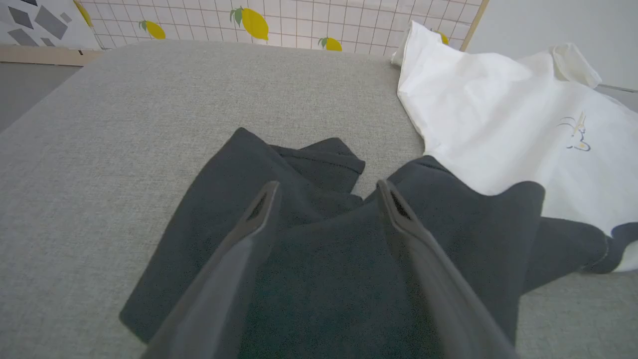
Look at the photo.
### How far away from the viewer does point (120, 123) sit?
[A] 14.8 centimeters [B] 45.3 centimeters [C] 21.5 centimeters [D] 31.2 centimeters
[C] 21.5 centimeters

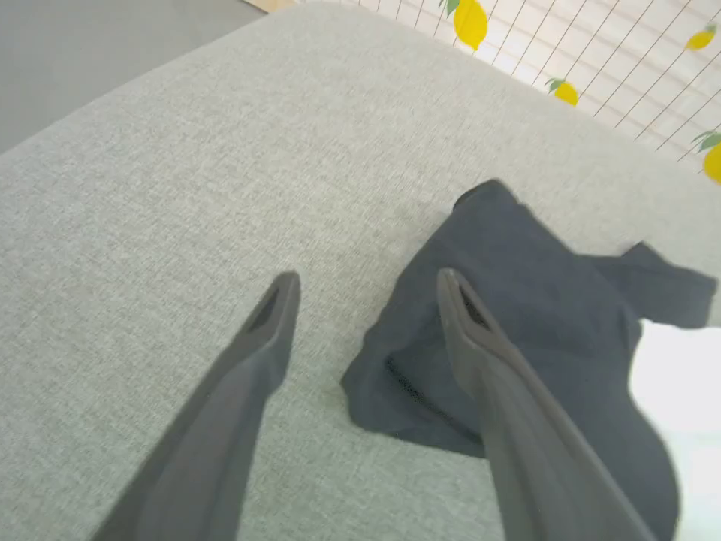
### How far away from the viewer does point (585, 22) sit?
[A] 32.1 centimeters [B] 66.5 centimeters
[B] 66.5 centimeters

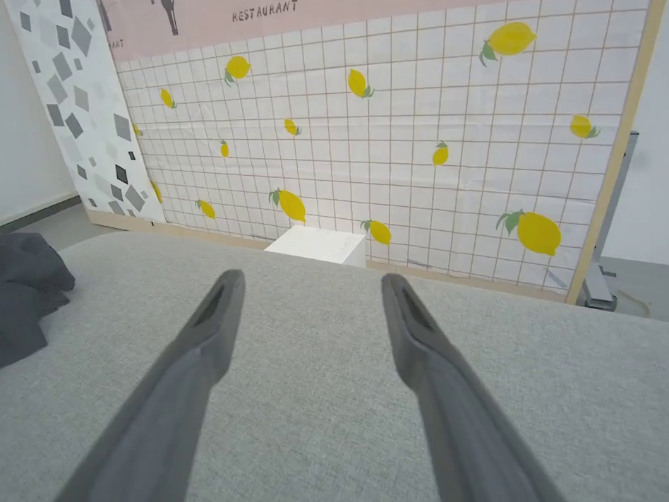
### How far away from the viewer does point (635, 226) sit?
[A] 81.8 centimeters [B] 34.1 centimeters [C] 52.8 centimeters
[A] 81.8 centimeters

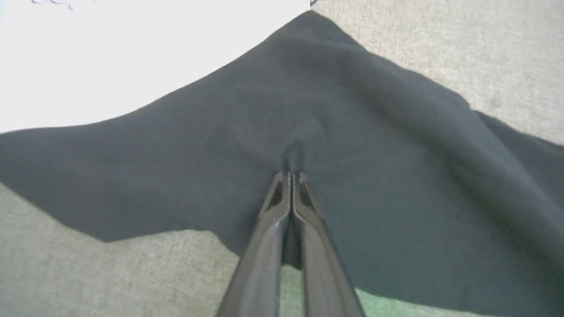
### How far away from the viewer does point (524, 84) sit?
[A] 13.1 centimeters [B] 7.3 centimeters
[A] 13.1 centimeters

